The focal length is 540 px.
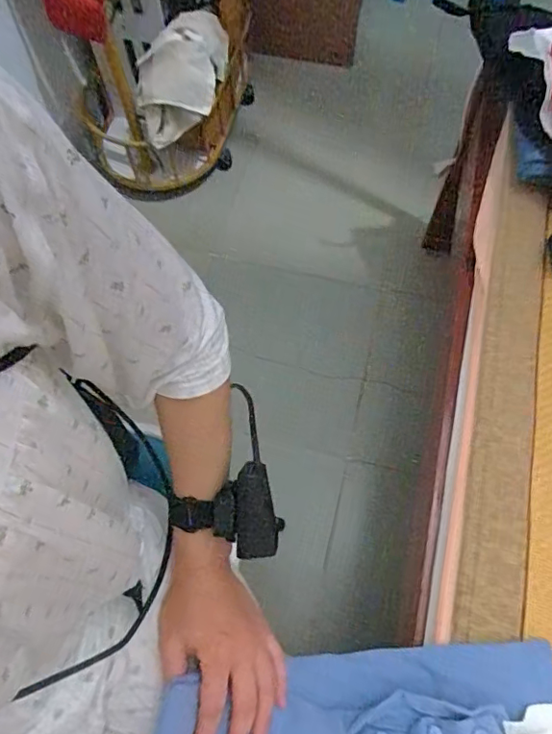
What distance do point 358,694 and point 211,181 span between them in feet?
3.820

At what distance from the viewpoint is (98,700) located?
1.415 feet

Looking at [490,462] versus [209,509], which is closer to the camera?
[209,509]

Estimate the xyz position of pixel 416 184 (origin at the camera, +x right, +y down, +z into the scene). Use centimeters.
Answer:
(32.1, -41.6, 123.0)

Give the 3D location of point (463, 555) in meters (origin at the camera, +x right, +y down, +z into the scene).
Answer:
(0.179, 0.181, 0.520)

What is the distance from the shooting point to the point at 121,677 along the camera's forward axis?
42.8 centimetres

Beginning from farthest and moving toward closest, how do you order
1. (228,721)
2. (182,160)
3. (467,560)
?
(182,160)
(467,560)
(228,721)

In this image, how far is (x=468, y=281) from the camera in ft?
3.850

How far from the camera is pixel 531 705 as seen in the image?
45.3cm

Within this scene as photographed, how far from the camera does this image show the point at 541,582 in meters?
0.504

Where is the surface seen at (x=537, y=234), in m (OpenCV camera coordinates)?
(0.330, -0.167, 0.683)

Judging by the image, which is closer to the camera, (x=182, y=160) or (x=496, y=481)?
(x=496, y=481)

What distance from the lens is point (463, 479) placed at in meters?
0.558

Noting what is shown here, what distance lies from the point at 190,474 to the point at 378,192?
3.539ft

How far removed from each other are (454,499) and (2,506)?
449 mm

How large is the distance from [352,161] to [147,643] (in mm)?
1183

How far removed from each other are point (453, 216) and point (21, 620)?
110.7 cm

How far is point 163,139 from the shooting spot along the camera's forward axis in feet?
3.516

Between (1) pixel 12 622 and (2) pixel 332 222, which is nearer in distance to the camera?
(1) pixel 12 622

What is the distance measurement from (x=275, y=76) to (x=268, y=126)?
11.6 centimetres

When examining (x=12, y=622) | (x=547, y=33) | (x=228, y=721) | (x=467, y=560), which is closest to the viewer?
(x=12, y=622)

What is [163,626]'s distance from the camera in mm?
417

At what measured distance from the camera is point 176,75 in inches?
41.17
